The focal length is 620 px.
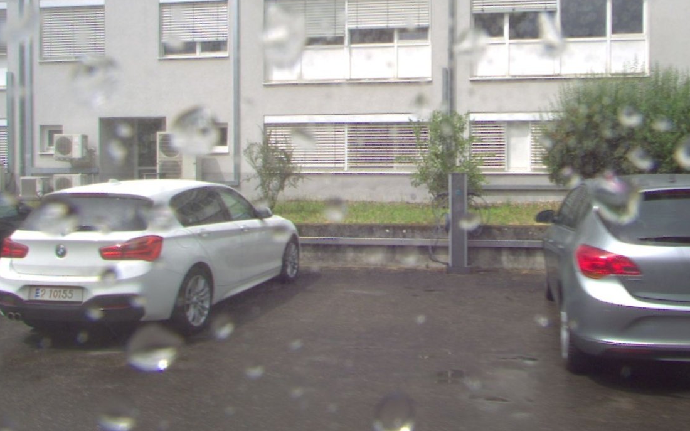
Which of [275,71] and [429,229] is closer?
[429,229]

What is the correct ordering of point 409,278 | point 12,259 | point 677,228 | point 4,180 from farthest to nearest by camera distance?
point 4,180
point 409,278
point 12,259
point 677,228

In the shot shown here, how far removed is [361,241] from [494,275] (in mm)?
2196

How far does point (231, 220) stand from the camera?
7.00m

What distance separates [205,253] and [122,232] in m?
0.89

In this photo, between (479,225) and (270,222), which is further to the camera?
(479,225)

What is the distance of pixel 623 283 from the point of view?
4.13 m

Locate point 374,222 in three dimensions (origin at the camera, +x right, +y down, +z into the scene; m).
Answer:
(0.51, 0.11, 10.41)

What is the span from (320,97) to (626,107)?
26.3ft

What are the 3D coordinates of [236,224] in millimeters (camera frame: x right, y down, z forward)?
(-1197, 90, 7031)

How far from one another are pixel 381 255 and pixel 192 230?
431cm

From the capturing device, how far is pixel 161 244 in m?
5.72

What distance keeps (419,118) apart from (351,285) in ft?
25.1

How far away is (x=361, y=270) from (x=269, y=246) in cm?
219

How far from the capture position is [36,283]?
5.59 meters

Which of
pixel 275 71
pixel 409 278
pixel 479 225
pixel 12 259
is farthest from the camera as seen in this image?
pixel 275 71

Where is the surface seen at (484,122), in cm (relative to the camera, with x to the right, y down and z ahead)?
(343, -220, 1478)

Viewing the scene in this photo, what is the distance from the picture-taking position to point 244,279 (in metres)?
7.19

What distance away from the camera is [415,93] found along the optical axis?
15.0 metres

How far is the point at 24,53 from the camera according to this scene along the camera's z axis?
17241mm

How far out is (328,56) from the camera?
51.3 ft

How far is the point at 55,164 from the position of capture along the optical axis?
17.3m

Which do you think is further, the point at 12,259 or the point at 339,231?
the point at 339,231
